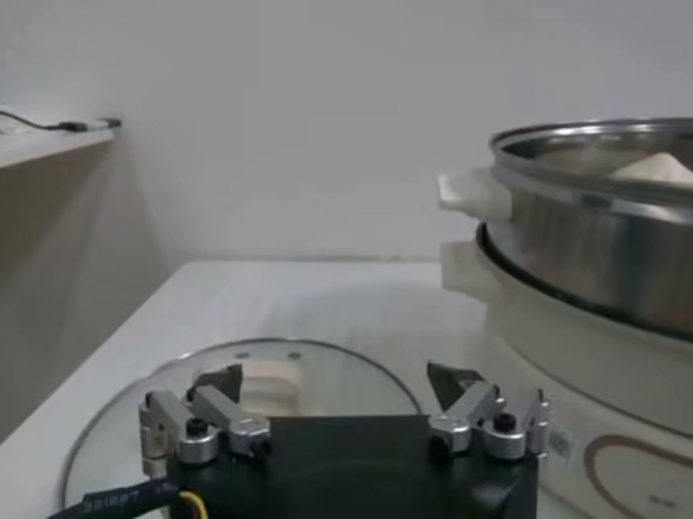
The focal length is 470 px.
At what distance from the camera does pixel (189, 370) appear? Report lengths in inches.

It's about 18 inches away.

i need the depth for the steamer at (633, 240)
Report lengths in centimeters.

23 centimeters or so.

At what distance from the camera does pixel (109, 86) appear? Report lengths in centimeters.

Maybe 66 centimeters.

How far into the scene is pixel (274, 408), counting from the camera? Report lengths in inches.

Around 14 inches.

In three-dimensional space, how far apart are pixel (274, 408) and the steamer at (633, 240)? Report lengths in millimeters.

About 257 millimeters apart.

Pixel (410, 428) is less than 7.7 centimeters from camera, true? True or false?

False.

